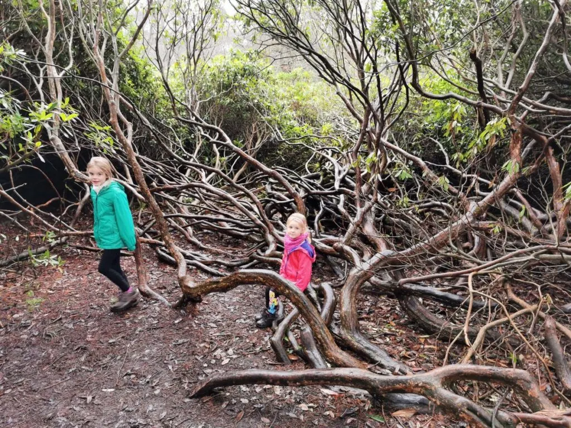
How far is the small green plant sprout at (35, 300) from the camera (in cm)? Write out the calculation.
Edge pixels: (32, 290), (32, 312)
Real size ≈ 23.1 cm
Size in the image = 312 - 290 = 22 px
Focal length ≈ 320 px
Depth = focal length × real size / size in the image = 320 × 23.1 / 22 = 336.0 cm
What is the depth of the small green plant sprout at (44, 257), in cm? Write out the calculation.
Edge pixels: (29, 258), (61, 258)
Real size ≈ 32.6 cm
Size in the image = 61 - 29 = 32 px
Depth = focal length × real size / size in the image = 320 × 32.6 / 32 = 326.0 cm
